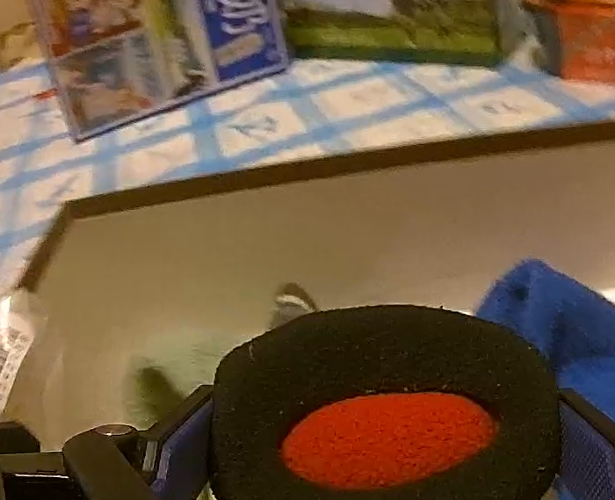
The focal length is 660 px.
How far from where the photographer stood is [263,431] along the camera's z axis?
136mm

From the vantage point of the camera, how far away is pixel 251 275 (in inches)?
14.40

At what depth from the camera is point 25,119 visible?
2.807 ft

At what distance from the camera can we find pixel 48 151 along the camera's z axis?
0.74m

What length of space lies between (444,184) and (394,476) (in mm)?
224

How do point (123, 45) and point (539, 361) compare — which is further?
point (123, 45)

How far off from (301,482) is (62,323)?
231 mm

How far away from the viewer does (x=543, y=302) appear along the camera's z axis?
0.805 ft

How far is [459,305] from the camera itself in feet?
1.23

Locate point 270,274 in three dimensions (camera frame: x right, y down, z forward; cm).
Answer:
(-2.1, 1.4, 36.5)

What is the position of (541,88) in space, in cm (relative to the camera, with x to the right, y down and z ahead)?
(23.6, -16.5, 62.5)

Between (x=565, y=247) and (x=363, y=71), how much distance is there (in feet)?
1.47

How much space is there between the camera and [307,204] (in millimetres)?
338

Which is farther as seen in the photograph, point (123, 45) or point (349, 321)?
point (123, 45)

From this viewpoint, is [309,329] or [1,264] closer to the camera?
[309,329]

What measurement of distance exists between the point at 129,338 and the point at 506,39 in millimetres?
528

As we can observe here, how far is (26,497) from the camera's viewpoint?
9.3cm

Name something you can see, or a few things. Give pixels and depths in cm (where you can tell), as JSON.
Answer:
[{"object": "green cloth", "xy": [164, 388]}, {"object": "blue cloth", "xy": [609, 346], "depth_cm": 24.3}]
